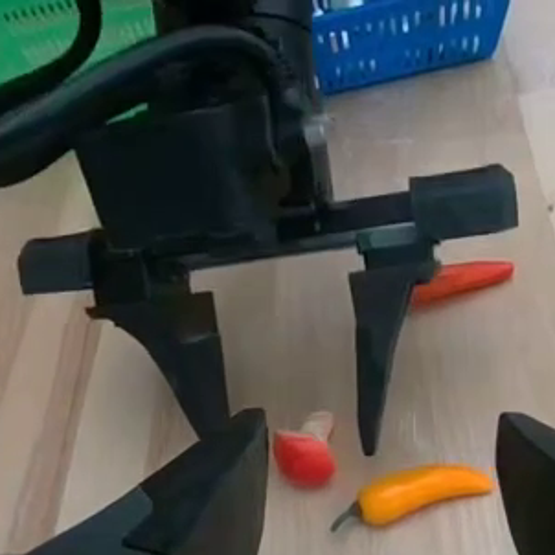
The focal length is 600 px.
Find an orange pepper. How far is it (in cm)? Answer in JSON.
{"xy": [423, 486], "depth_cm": 22.5}
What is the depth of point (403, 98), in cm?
36.4
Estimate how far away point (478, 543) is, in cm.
22.0
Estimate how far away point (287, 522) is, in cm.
23.8
